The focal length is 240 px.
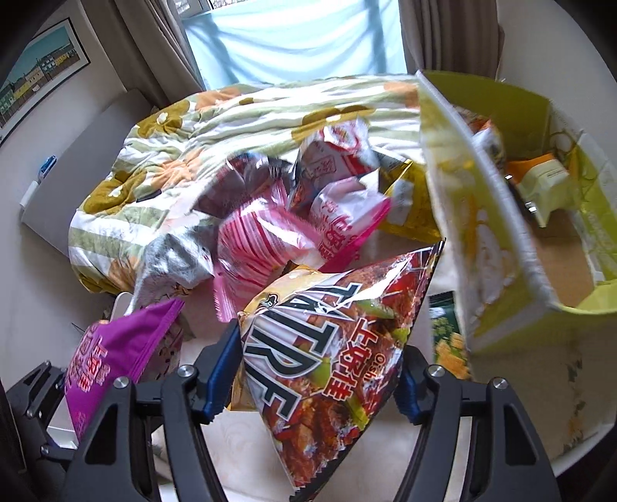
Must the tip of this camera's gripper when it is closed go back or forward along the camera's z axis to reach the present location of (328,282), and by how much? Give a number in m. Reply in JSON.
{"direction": "back", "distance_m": 0.026}

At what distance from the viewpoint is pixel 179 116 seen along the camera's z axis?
2.882 ft

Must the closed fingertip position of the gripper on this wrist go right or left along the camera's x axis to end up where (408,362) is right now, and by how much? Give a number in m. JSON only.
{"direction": "right", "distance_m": 0.038}

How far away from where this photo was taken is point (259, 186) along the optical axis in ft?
0.776

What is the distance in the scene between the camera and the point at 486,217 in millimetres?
120

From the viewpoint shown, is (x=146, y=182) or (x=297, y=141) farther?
(x=146, y=182)

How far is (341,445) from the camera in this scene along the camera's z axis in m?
0.069

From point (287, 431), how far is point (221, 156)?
851 millimetres

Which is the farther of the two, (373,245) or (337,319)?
(373,245)

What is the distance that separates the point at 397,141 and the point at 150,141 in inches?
41.64

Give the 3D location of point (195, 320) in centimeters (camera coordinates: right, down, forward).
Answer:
(-13.0, 6.5, 24.4)

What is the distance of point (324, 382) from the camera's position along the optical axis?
0.079 metres

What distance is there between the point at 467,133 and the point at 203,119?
1.148m

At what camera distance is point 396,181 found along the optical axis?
20.1 cm

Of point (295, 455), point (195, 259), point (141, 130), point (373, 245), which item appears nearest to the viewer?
point (295, 455)

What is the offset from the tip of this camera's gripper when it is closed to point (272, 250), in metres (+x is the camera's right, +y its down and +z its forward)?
(-0.030, -0.046, 0.054)

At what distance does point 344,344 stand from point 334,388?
17mm

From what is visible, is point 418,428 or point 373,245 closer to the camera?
point 418,428

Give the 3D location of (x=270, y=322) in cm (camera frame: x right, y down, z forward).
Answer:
(-1.6, 2.4, 9.4)

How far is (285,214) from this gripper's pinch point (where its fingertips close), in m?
0.117

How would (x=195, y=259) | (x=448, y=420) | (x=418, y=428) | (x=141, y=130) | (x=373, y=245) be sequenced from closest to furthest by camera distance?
(x=448, y=420)
(x=418, y=428)
(x=195, y=259)
(x=373, y=245)
(x=141, y=130)

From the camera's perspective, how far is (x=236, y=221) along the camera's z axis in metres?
0.205

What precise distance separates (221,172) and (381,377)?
0.824 feet

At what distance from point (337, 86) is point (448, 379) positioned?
3.491 feet

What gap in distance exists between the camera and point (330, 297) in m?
0.095

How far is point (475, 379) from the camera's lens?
152mm

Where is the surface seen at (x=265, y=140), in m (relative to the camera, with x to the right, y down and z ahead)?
(-0.150, -0.417, 0.719)
